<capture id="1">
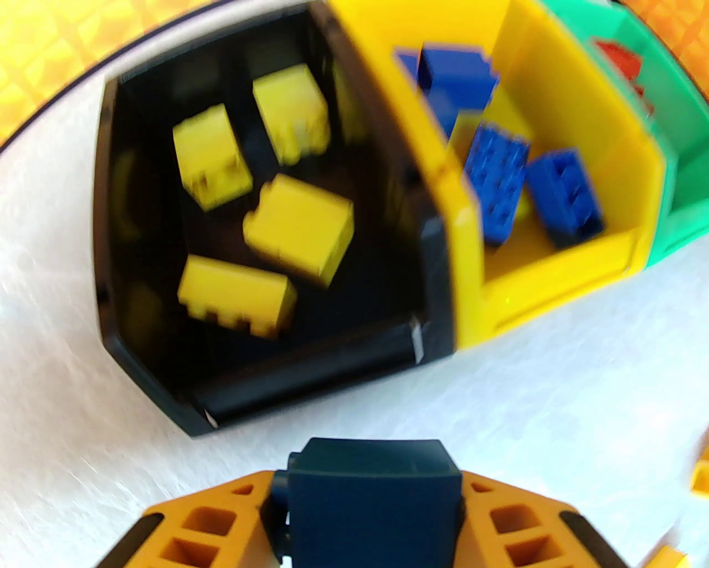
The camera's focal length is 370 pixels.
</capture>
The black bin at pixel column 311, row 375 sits 13.8 cm from the camera.
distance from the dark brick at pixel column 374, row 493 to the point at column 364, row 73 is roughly 13.5 cm
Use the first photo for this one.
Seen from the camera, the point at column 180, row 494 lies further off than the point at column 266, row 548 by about 10.2 cm.
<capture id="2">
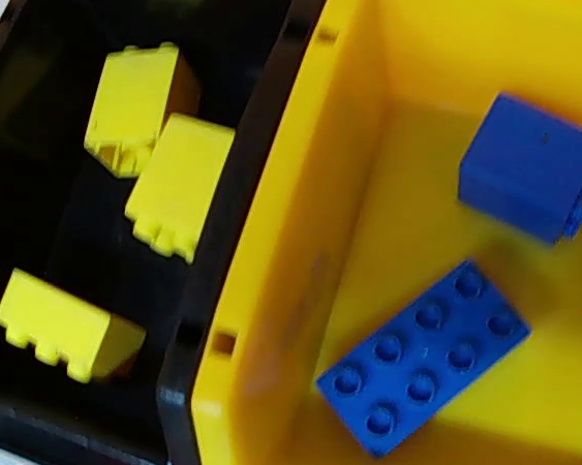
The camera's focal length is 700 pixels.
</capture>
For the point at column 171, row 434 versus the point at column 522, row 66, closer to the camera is the point at column 171, row 434.
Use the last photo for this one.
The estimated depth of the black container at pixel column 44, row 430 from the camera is 20.9 cm.
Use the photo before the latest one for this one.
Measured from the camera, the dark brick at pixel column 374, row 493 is 7.2 cm away.
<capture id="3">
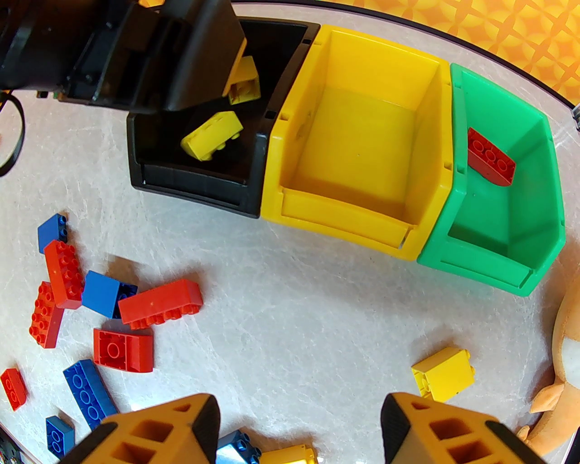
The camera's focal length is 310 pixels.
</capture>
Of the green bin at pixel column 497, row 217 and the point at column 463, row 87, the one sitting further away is the green bin at pixel column 497, row 217.
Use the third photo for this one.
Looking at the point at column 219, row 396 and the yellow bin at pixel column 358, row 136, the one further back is the yellow bin at pixel column 358, row 136.
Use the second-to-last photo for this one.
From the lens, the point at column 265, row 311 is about 17.5 cm away.
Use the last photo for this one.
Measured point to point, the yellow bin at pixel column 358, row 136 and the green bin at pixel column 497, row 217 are 16.0 cm apart.
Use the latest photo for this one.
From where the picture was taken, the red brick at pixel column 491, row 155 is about 24.2 cm away.
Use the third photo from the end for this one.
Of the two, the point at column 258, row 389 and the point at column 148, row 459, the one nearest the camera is the point at column 258, row 389.
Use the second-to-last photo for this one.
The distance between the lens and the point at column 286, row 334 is 19.6 cm.
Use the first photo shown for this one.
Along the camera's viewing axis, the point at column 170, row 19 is 25.0 cm out.
